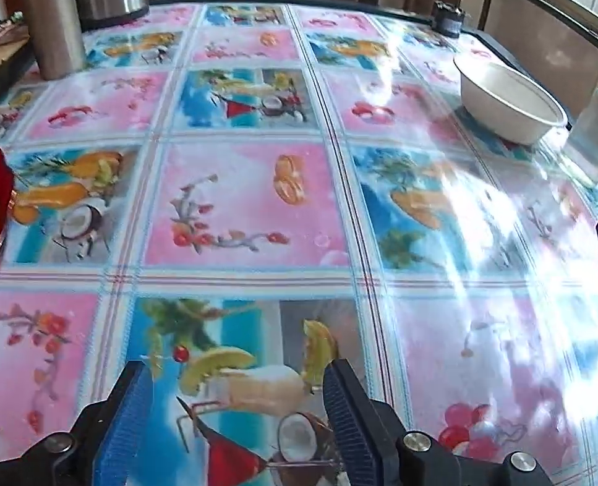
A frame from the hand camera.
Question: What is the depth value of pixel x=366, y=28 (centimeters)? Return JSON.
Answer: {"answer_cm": 55.1}

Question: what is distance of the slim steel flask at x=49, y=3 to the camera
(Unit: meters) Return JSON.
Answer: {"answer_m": 0.297}

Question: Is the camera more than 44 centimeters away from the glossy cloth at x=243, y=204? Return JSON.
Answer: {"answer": false}

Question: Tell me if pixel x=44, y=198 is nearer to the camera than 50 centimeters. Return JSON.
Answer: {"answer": true}

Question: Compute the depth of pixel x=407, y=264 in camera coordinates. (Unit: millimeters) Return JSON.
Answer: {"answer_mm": 244}

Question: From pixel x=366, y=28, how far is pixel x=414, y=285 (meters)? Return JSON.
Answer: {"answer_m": 0.495}

